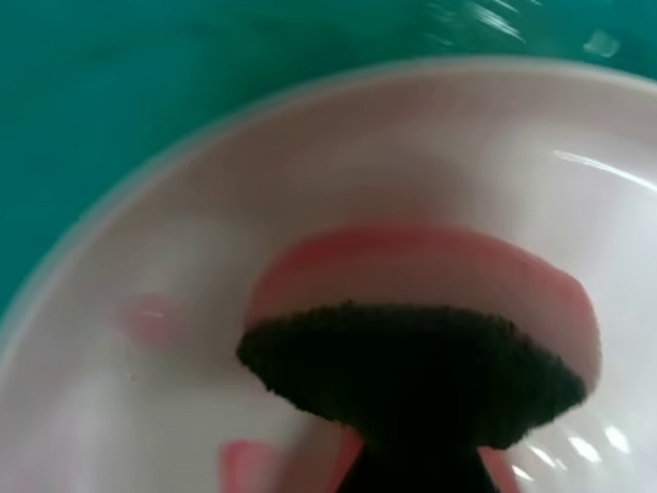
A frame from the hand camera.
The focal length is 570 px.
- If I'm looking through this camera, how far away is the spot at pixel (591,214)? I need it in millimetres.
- In this image, the depth of the spot at pixel (591,214) is roughly 103 mm.
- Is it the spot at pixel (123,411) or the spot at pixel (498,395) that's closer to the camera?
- When the spot at pixel (123,411) and the spot at pixel (498,395) are compared by distance to the camera, the closer is the spot at pixel (498,395).
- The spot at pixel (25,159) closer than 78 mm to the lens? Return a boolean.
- false
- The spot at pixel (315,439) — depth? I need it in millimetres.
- The camera depth at the spot at pixel (315,439) is 118 mm.
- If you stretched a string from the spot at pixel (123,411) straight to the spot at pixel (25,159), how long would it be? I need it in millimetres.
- The distance separating the spot at pixel (123,411) and the spot at pixel (25,159) is roughly 53 mm.
